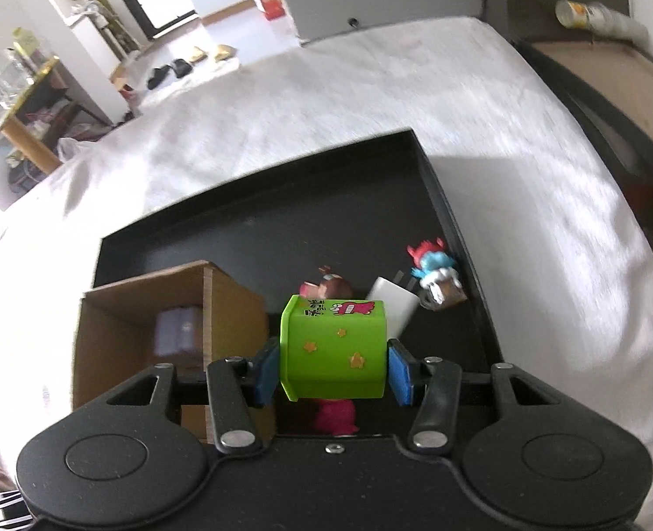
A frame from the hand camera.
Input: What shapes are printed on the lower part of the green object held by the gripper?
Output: Small orange stars
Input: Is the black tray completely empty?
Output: No, it holds several items.
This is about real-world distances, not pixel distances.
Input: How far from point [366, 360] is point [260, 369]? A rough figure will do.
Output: 5 centimeters
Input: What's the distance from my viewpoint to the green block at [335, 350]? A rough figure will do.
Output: 12 centimeters
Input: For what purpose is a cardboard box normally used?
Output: It is normally used to store or transport goods.
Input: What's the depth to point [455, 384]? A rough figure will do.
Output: 8 centimeters
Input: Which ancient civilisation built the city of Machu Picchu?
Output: The Inca civilisation
